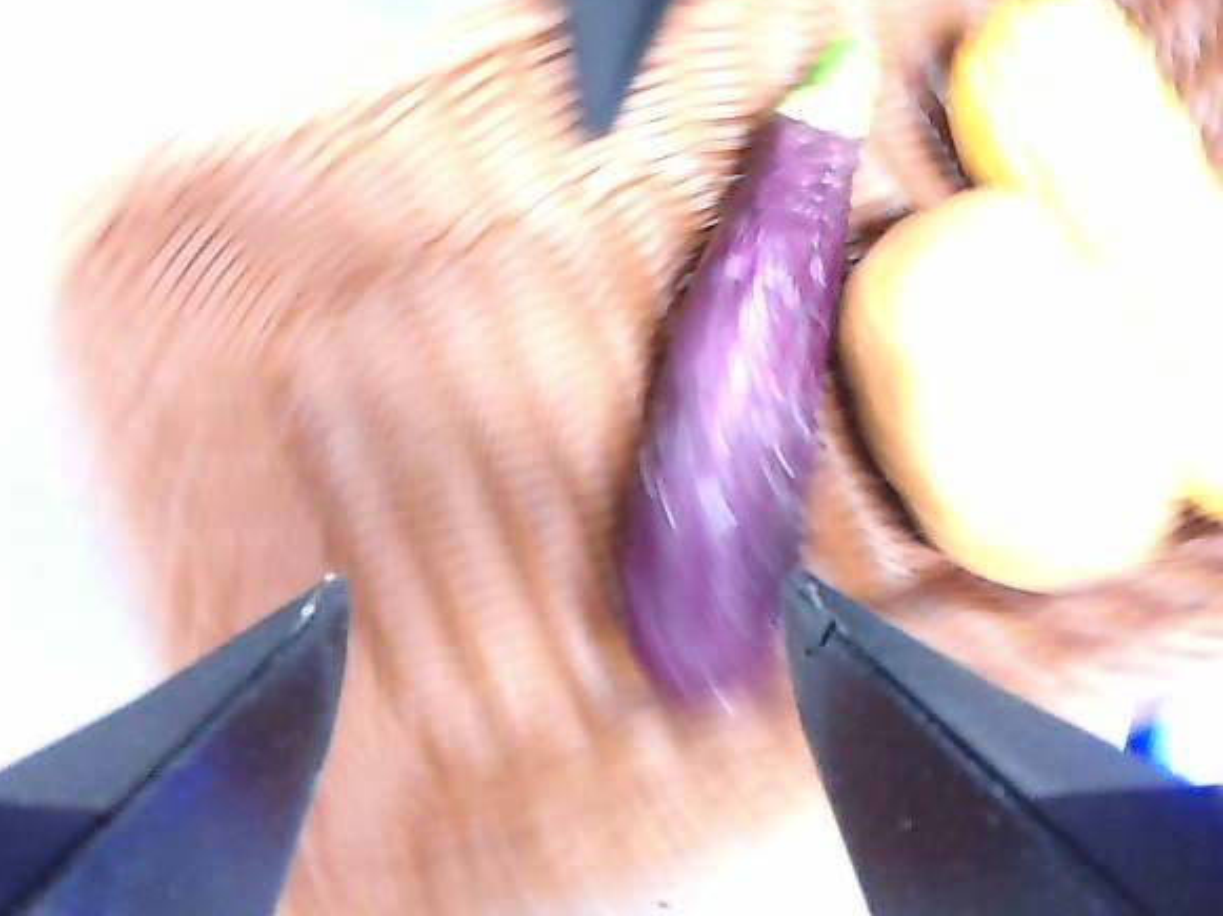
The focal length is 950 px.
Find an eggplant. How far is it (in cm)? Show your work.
Position in the image: (739, 432)
Endpoints: (662, 350), (821, 381)
Apparent size = sqrt((821 - 662)^2 + (381 - 350)^2) = 162 px
Actual size: about 3.7 cm
Distance = focal length * actual size / apparent size = 950 * 3.7 / 162 = 21.7 cm
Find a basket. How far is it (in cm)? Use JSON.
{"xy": [401, 432], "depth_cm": 23.2}
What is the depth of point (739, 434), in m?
0.208
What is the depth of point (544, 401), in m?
0.234
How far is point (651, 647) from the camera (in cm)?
20.8
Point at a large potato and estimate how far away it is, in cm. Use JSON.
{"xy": [1000, 411], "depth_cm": 20.1}
